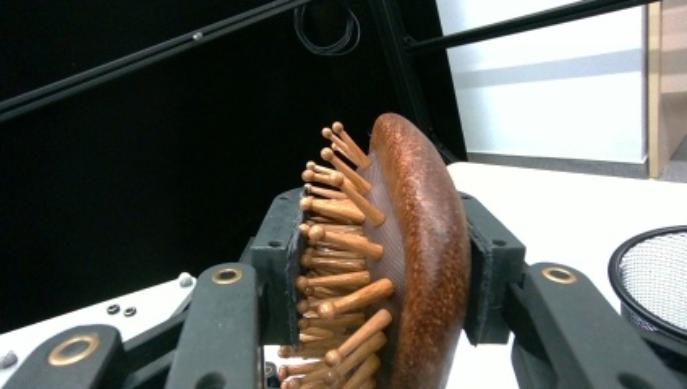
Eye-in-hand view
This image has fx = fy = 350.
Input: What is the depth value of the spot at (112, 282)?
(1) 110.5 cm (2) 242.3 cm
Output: 1
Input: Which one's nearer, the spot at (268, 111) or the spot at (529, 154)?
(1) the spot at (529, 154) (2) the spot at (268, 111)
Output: 2
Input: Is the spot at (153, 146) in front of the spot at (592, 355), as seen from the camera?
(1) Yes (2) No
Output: 2
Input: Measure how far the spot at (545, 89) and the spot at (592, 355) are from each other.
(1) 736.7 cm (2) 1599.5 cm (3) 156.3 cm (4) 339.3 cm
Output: 3
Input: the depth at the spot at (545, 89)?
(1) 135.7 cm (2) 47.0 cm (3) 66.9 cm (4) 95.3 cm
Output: 1
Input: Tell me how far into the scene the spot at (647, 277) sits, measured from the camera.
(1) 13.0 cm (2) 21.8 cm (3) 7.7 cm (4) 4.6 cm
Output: 2
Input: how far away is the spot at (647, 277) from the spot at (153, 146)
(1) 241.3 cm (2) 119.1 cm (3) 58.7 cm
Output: 2
